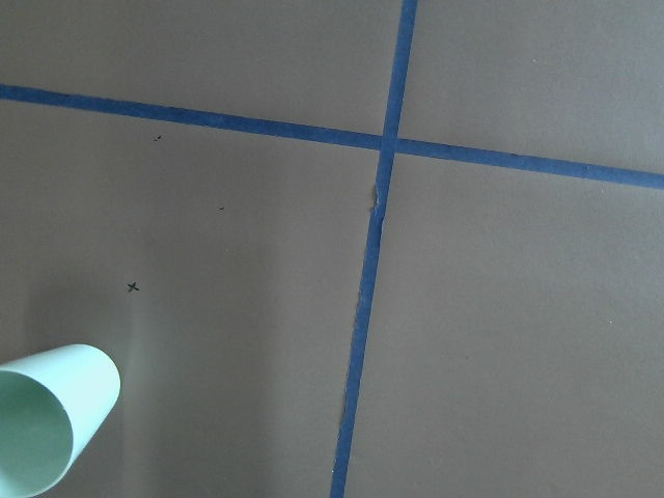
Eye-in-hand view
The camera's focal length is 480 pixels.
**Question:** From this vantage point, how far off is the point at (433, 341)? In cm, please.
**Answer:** 34.4

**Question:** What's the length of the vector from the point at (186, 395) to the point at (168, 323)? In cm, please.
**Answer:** 5.5

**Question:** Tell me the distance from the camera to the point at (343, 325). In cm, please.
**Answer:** 34.3

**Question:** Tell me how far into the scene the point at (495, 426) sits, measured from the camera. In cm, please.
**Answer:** 34.9

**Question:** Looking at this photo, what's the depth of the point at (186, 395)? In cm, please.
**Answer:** 34.7

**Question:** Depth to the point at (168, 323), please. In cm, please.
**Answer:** 34.3

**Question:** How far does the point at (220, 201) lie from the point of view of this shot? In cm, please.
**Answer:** 33.5

